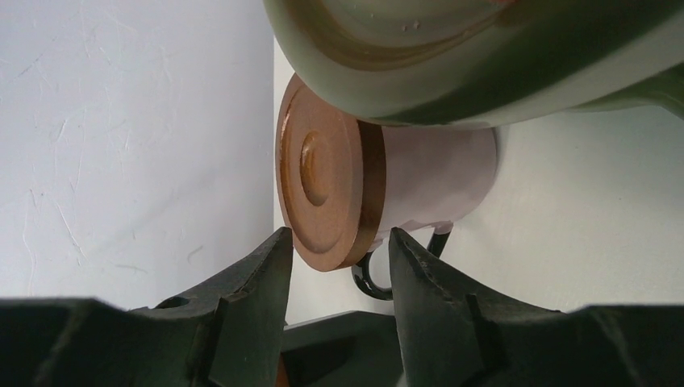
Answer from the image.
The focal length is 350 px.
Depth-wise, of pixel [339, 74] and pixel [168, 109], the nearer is pixel [339, 74].
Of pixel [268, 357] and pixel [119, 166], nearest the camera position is pixel [268, 357].
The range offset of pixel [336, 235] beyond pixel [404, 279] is 53 millimetres.
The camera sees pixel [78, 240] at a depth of 502 millimetres.
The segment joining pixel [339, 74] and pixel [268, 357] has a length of 78 millimetres.
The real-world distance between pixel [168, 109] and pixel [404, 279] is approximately 509 millimetres.
